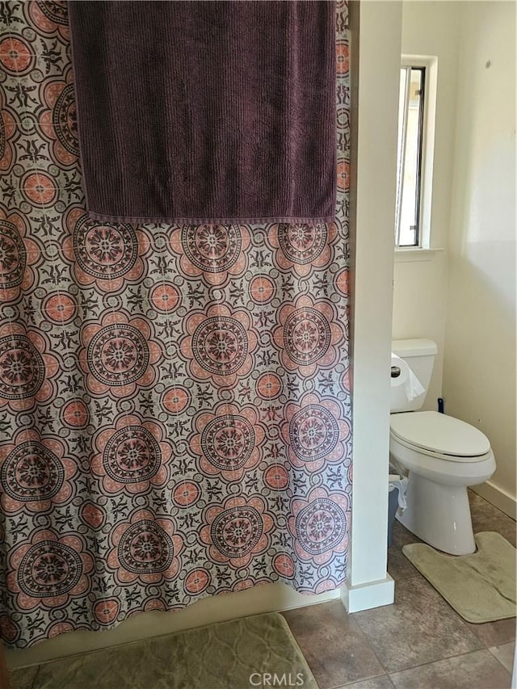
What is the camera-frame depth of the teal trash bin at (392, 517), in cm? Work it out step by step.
Edge pixels: (391, 489), (389, 547)
Real size parallel to the image plane ≈ 24.2 cm
Size in pixels = √((391 - 389)² + (547 - 489)²) = 58 px
Focal length ≈ 500 px
Distance = focal length · real size / size in pixels = 500 · 24.2 / 58 = 208.6 cm
